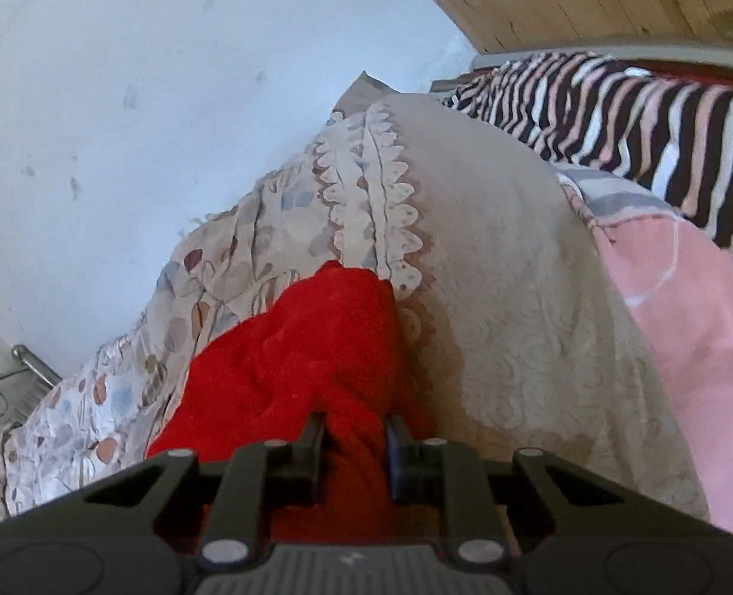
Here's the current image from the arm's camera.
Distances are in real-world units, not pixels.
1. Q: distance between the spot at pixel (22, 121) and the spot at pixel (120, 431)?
Approx. 1.454 meters
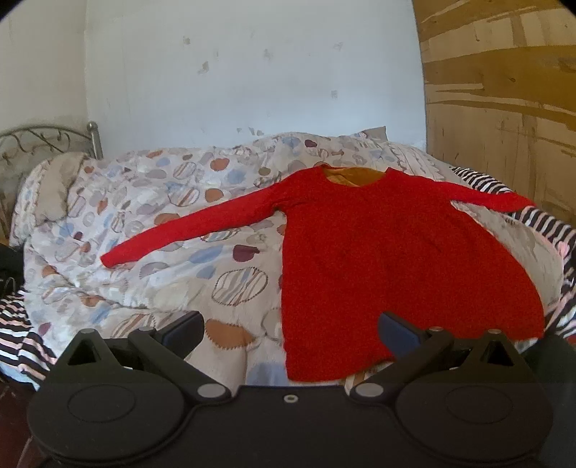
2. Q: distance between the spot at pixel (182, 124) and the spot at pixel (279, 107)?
Approx. 0.634 meters
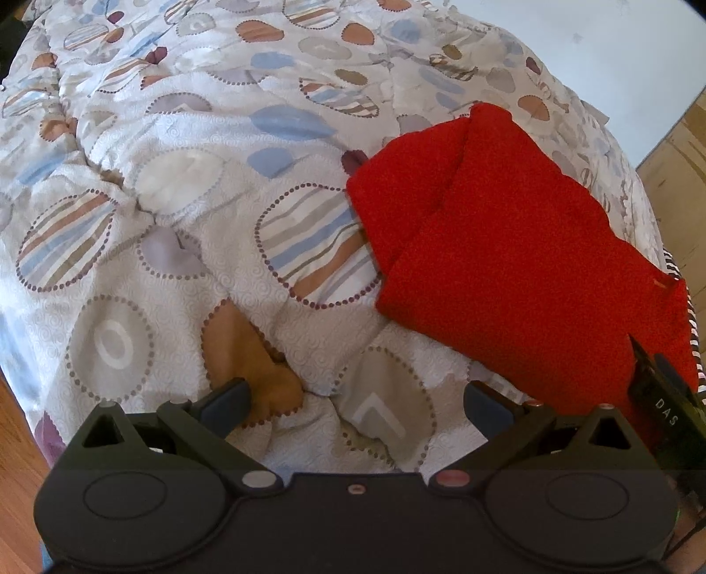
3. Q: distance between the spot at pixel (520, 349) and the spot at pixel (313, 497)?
Approx. 0.167 meters
